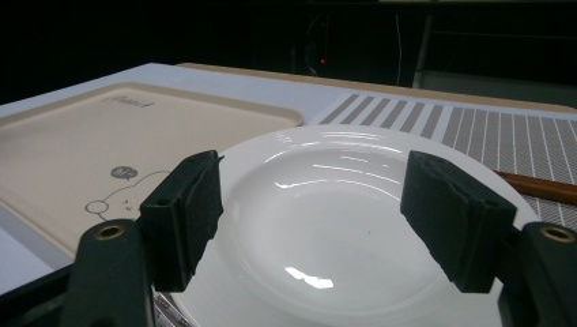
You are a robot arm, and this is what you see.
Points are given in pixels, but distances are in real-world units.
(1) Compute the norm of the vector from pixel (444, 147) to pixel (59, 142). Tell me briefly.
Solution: From pixel (444, 147) to pixel (59, 142) it is 410 mm.
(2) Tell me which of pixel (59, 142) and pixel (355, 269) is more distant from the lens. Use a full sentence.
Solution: When pixel (59, 142) and pixel (355, 269) are compared by camera distance, the farther is pixel (59, 142).
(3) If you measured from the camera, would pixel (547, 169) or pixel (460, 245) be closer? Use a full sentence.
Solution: In this photo, of pixel (547, 169) and pixel (460, 245), the one closer to the camera is pixel (460, 245).
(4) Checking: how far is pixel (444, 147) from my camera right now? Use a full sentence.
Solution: Seen from the camera, pixel (444, 147) lies at a depth of 223 mm.
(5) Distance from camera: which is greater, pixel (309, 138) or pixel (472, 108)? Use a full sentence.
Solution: In this photo, of pixel (309, 138) and pixel (472, 108), the more distant one is pixel (472, 108).
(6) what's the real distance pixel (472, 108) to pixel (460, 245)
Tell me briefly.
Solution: The Euclidean distance from pixel (472, 108) to pixel (460, 245) measures 353 mm.
